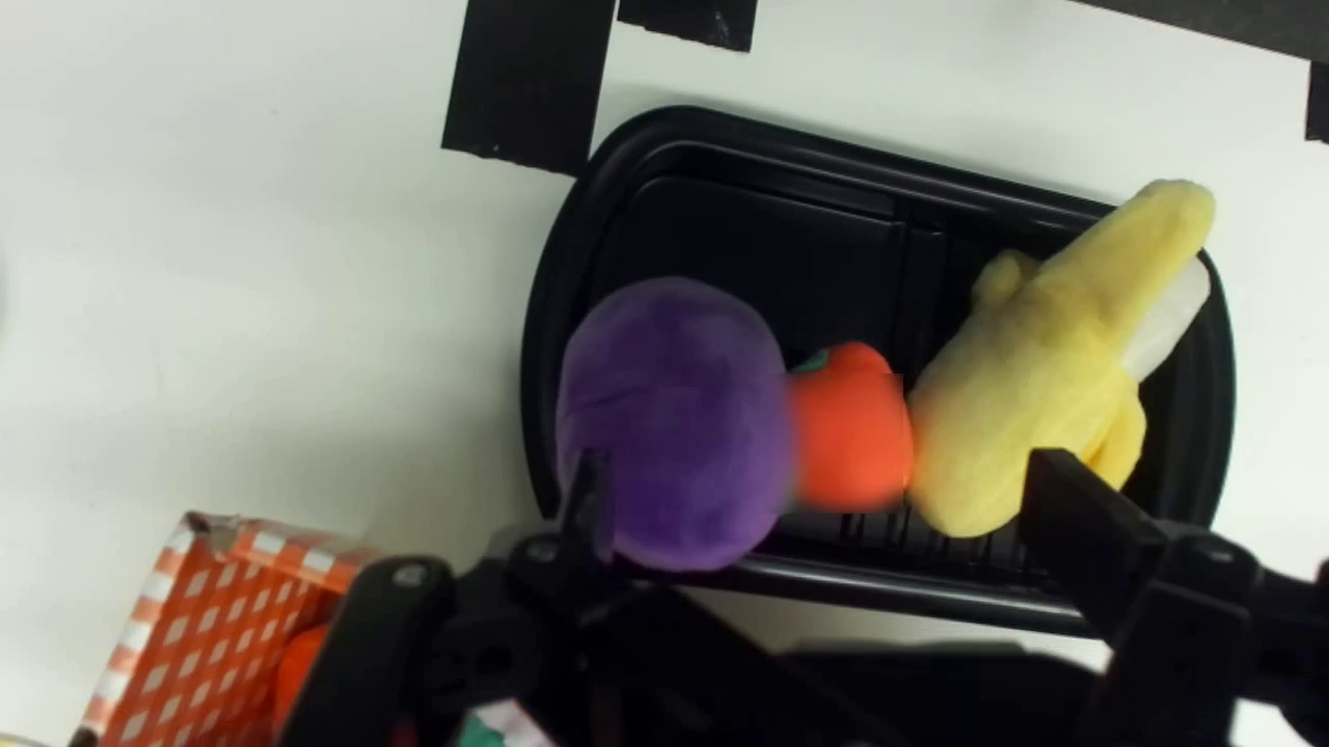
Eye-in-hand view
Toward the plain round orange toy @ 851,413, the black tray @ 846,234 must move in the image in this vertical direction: down.
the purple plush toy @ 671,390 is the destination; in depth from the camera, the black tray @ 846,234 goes closer
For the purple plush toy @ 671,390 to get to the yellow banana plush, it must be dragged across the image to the right.
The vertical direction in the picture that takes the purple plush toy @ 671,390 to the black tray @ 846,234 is up.
